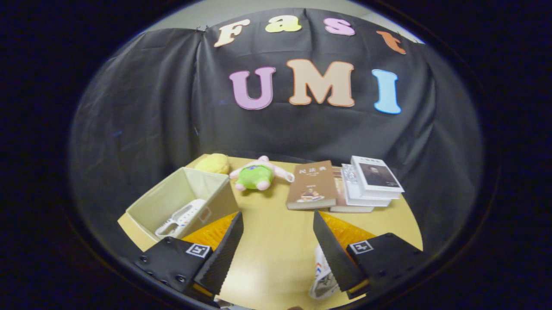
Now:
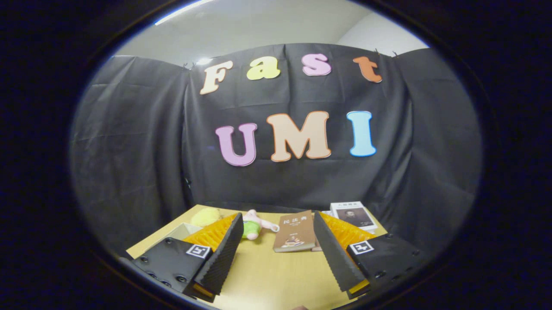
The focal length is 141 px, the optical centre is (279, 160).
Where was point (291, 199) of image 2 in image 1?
[307, 150]
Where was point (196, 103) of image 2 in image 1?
[209, 55]
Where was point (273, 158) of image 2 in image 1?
[292, 101]
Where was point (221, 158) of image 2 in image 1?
[234, 102]
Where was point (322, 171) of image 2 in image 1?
[344, 121]
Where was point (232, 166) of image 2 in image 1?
[245, 110]
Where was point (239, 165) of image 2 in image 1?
[253, 109]
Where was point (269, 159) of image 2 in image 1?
[287, 102]
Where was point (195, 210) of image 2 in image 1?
[201, 158]
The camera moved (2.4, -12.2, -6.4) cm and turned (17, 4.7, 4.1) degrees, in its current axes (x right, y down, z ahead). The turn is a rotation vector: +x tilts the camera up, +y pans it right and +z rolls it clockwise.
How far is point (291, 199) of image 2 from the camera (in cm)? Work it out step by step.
Same point in image 1: (307, 150)
Lens distortion: too large to triangulate
Depth by eye ≈ 88.8 cm
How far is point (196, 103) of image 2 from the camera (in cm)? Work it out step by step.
Same point in image 1: (209, 55)
Lens distortion: too large to triangulate
Depth by eye ≈ 86.9 cm
